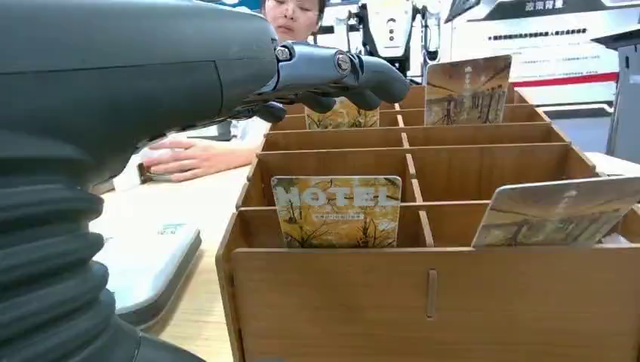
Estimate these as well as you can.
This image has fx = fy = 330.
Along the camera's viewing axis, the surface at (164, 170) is 571 mm out.
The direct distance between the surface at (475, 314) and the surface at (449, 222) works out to 46 mm.
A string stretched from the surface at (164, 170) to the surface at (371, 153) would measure 467 mm.
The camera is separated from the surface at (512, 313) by 154 mm.
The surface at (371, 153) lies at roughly 216 mm from the camera.
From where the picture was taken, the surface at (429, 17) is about 2509 mm away.
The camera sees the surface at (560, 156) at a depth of 204 mm.
